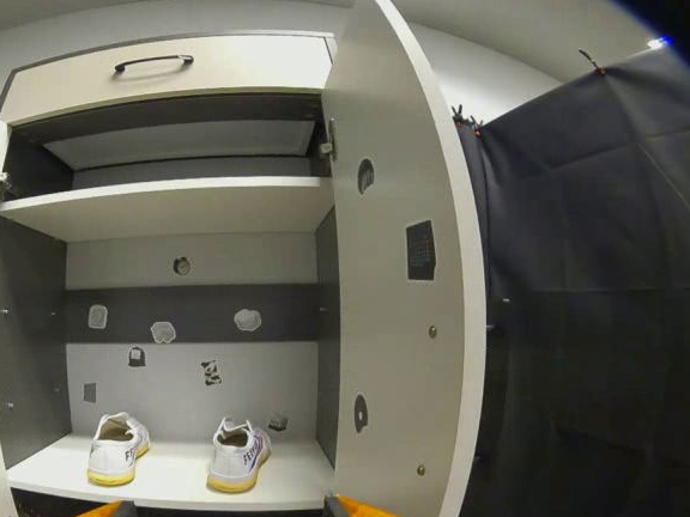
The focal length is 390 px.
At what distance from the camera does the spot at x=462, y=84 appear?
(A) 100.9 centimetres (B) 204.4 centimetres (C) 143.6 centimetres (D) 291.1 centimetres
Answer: (C) 143.6 centimetres
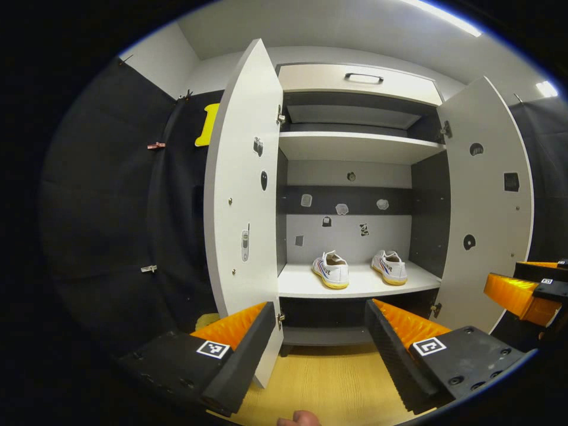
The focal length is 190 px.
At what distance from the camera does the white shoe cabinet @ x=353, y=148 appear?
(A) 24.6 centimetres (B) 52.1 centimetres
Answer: (B) 52.1 centimetres
